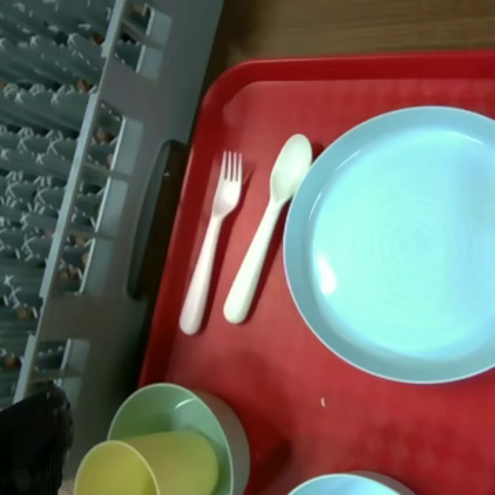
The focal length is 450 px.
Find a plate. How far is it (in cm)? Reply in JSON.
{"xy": [428, 242], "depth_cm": 30.2}
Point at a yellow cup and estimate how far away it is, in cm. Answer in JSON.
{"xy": [161, 462], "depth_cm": 29.2}
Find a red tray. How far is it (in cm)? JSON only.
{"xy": [333, 420], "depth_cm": 31.9}
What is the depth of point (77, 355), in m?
0.357
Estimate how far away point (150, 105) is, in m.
0.376
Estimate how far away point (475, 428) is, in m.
0.280
